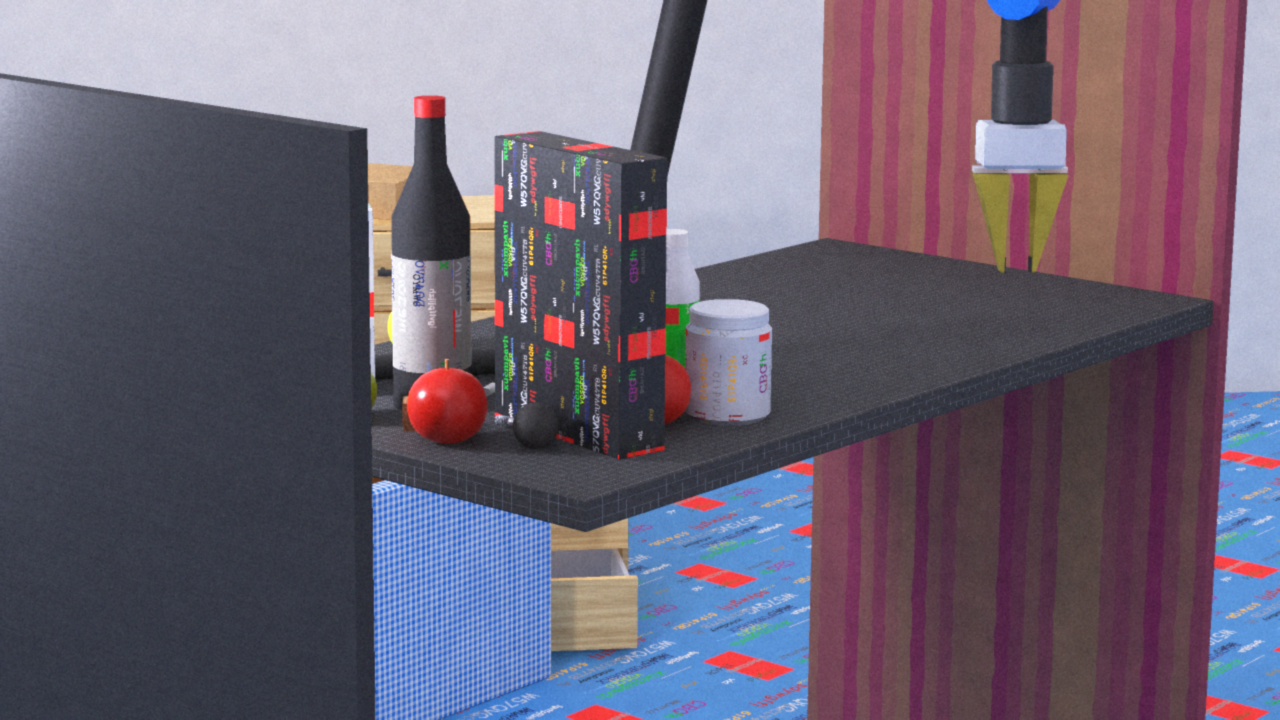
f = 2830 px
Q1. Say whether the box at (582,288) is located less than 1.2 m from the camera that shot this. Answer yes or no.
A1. No.

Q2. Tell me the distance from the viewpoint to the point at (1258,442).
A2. It's about 5.98 m away.

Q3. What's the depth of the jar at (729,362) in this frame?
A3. Somewhere near 2.68 m.

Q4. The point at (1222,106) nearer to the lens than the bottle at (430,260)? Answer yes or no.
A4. No.

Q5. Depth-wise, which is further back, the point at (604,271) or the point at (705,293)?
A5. It would be the point at (705,293).

